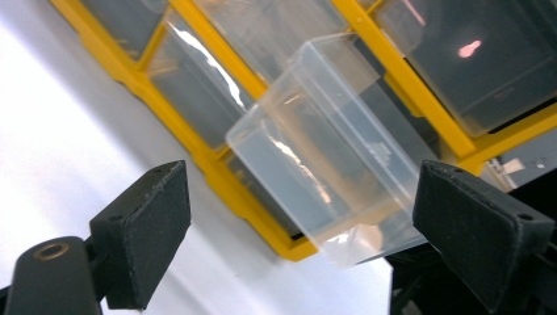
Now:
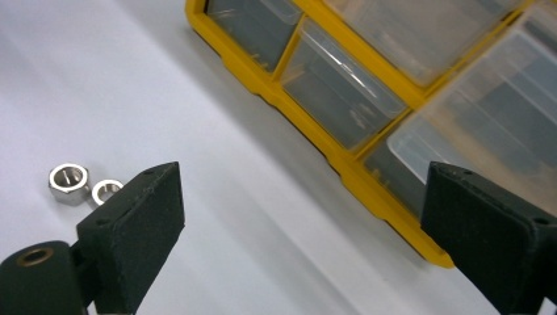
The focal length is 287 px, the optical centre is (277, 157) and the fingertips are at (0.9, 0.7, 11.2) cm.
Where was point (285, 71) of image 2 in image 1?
[152, 62]
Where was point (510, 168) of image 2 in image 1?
[340, 170]
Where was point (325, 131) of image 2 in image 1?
[192, 129]
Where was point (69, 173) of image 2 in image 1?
out of view
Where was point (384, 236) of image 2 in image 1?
[242, 235]
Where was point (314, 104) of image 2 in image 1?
[182, 100]
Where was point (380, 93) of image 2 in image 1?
[240, 96]
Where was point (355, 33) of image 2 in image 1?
[218, 33]
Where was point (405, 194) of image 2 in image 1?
[264, 195]
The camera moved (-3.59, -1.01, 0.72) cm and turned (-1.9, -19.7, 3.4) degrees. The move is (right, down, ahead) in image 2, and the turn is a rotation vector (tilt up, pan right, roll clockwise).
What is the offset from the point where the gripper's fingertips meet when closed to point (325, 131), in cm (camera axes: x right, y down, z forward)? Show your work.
Match in image 1: (192, 129)
Lens distortion: small
Corrected for the turn = (192, 129) rotated by (1.9, 19.7, -3.4) degrees = (291, 123)
Parallax in x = 291 - 325 = -34 px
Pixels from centre = 291 - 277 = 14 px
Depth = (focal length × move right - pixels from centre × move ahead) / parallax = (287 × (-3.59) - 14 × 0.72) / (-34) = (-1030.33 - 10.08) / (-34) = -1040.41 / (-34) = 30.6 cm
Right of the camera = (x - centre x) × depth / focal length = (325 - 277) × 30.6 / 287 = 5.1 cm
Down from the camera = (y - centre y) × depth / focal length = (131 - 157) × 30.6 / 287 = -2.8 cm
From the fingertips = (right, down, depth) - fingertips = (5.1, -2.8, 30.6) - (0.9, 0.7, 11.2) = (4.2, -3.5, 19.4) cm
Would closing now pinch that exact spot? no
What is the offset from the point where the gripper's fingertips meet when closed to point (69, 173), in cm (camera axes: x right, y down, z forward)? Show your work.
Match in image 1: out of view, so can't triangulate
Estimated depth ≈ 19.5 cm
Right of the camera ≈ -14.4 cm
Down from the camera ≈ 1.1 cm
From the fingertips = (right, down, depth) - fingertips = (-14.4, 1.1, 19.5) - (0.9, 0.7, 11.2) = (-15.3, 0.4, 8.3) cm
Would closing now pinch that exact spot? no
